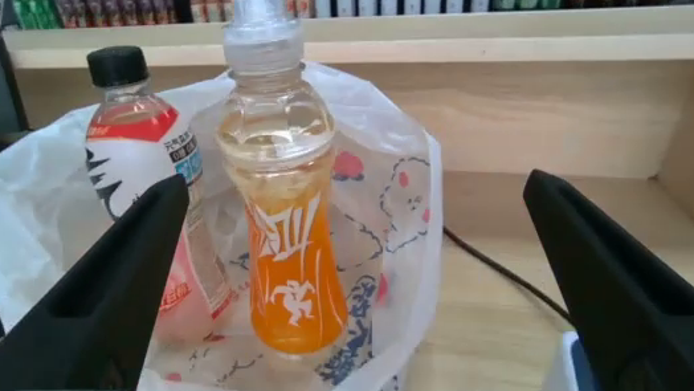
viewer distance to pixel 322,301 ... 28.0 centimeters
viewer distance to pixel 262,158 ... 21.9 centimeters
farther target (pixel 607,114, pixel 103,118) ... pixel 607,114
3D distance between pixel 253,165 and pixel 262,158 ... 0.6 centimeters
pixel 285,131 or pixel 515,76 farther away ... pixel 515,76
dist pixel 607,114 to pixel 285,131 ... 40.4 centimeters
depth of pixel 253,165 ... 22.0 centimeters
